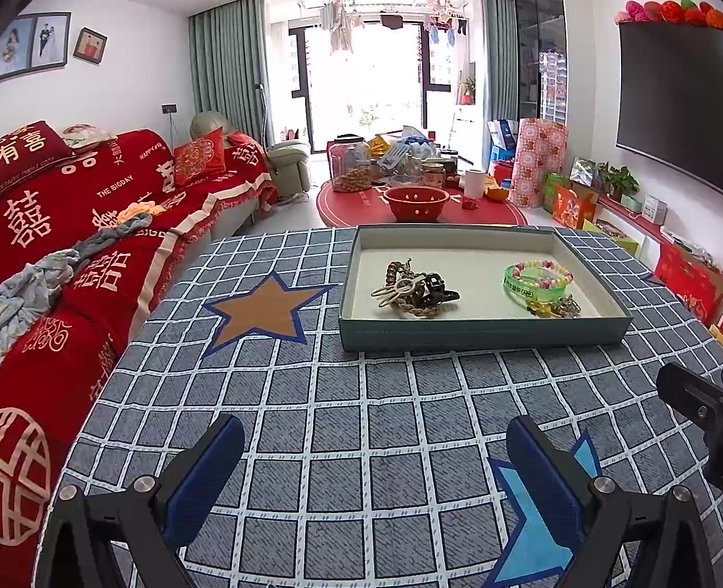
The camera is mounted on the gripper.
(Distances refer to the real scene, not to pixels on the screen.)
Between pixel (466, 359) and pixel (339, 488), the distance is 5.9 in.
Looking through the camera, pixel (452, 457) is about 7.1 in away.
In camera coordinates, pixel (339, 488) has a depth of 6.6 in.
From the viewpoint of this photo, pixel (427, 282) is 12.0 in away.
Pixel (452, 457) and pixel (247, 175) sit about 83.8 in from each other.
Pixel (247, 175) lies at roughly 75.7 in from the camera.
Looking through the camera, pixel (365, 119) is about 166.0 in away.
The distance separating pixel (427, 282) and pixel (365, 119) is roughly 185.0 in.
